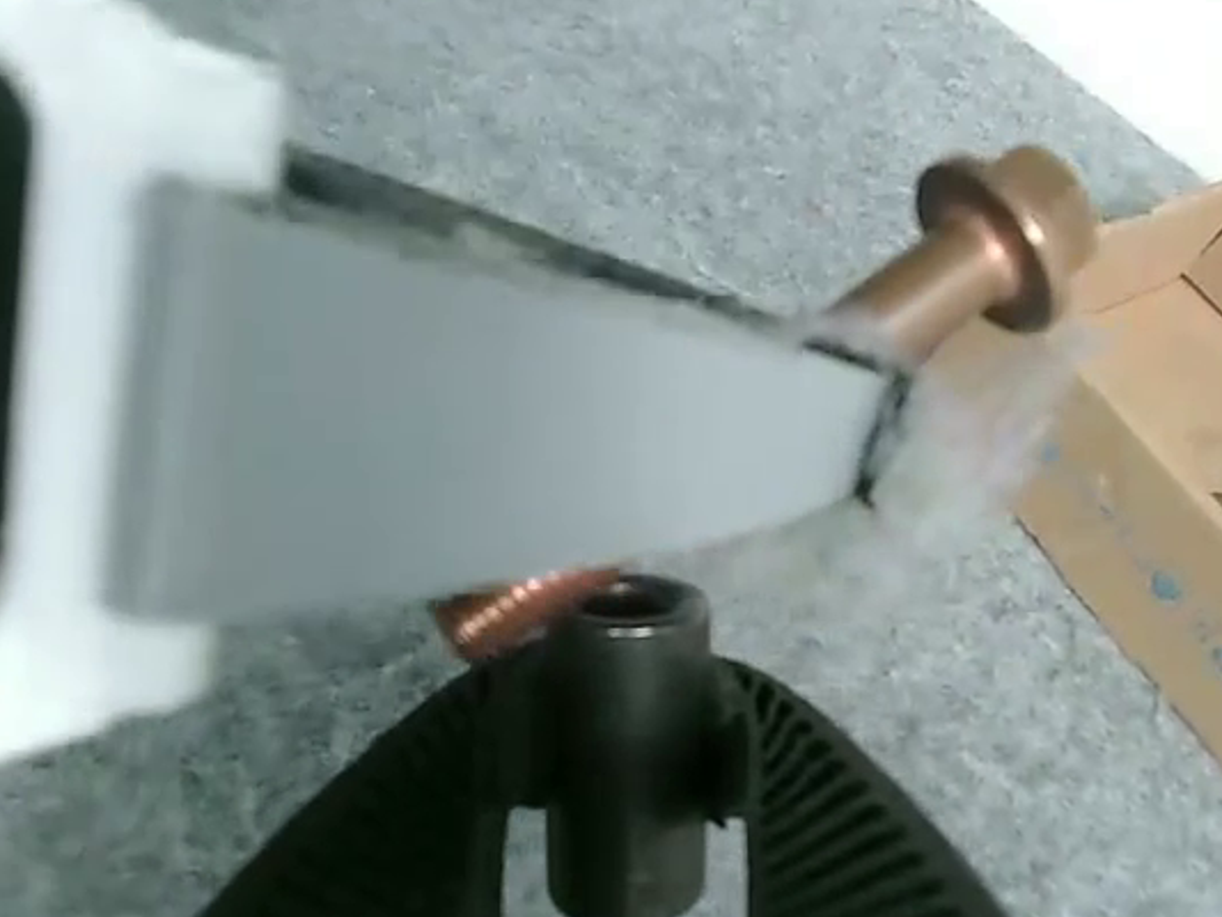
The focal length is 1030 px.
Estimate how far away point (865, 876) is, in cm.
9.0
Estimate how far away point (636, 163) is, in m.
0.34
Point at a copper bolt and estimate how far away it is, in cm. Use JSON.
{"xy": [1009, 221], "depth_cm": 10.1}
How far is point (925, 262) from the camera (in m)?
0.10
